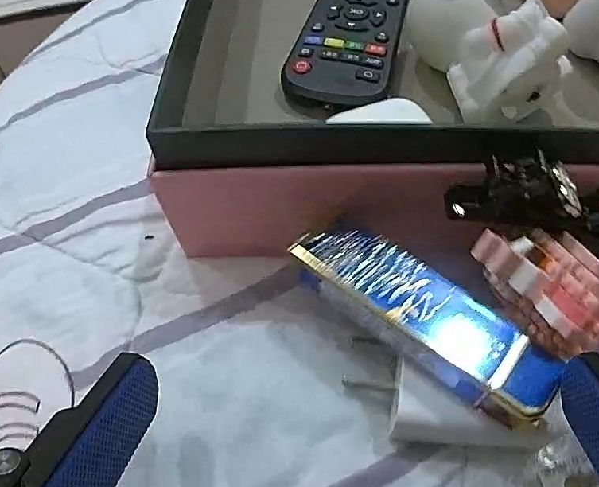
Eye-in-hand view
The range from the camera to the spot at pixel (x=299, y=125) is 11.8 cm.
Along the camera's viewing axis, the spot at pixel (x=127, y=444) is 9.7 cm out.
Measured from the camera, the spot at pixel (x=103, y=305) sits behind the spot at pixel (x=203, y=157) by 3.0 cm.
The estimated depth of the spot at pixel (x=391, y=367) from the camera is 14.3 cm.
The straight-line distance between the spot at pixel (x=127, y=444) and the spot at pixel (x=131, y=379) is 1.5 cm.
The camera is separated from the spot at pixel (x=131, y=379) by 10.1 cm.
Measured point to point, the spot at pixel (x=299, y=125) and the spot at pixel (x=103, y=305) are 9.1 cm apart.
